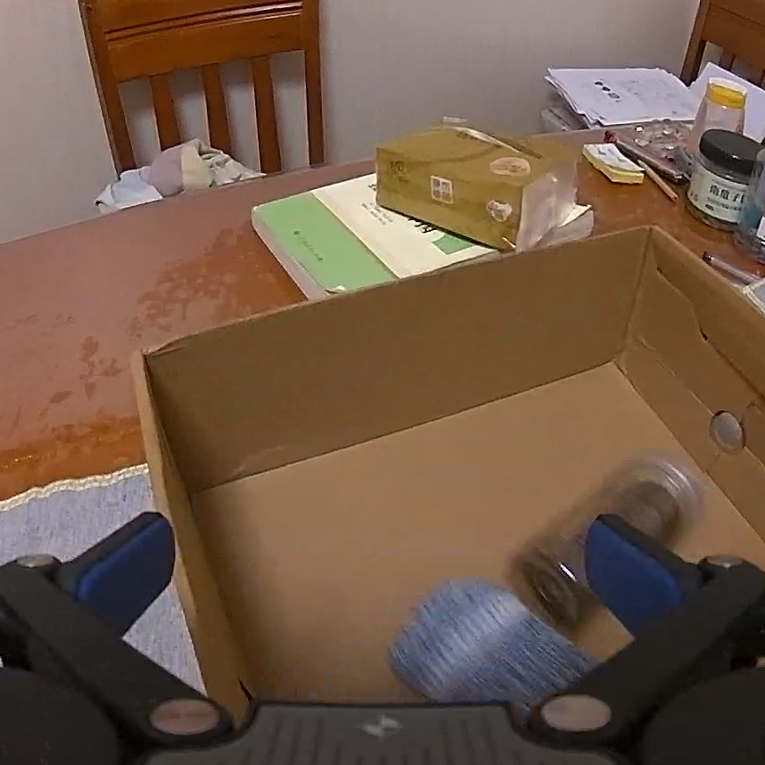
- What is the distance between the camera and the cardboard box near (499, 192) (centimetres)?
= 44.6
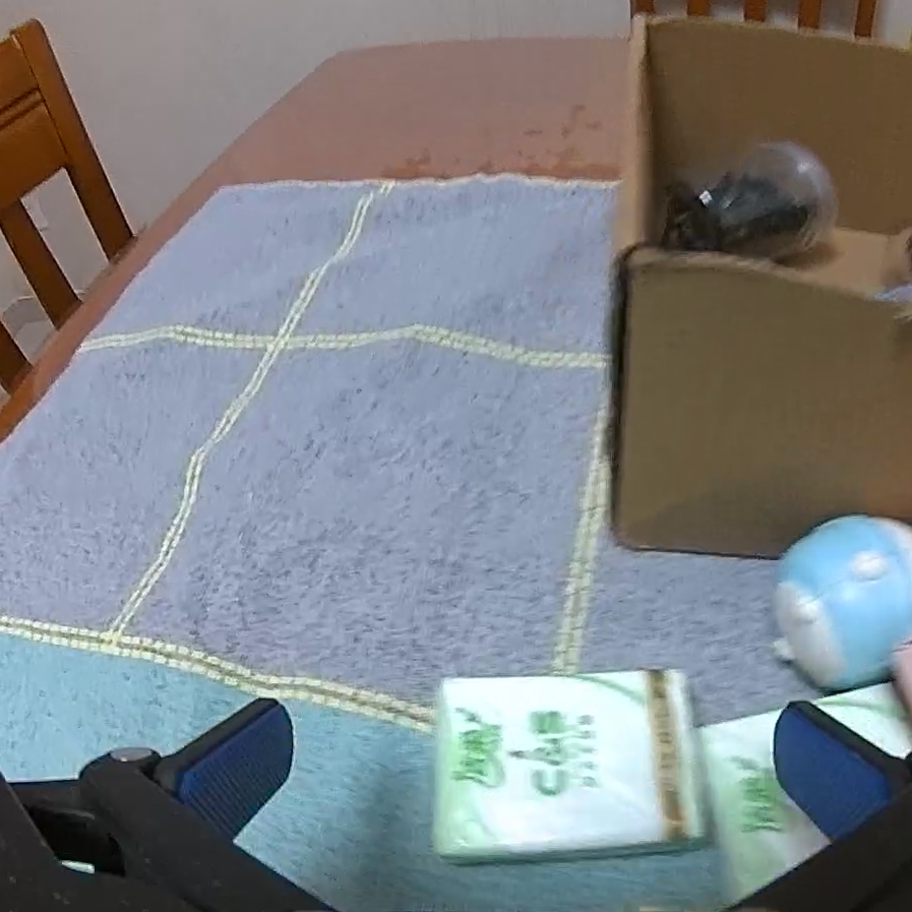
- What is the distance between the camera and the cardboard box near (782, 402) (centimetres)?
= 17.4
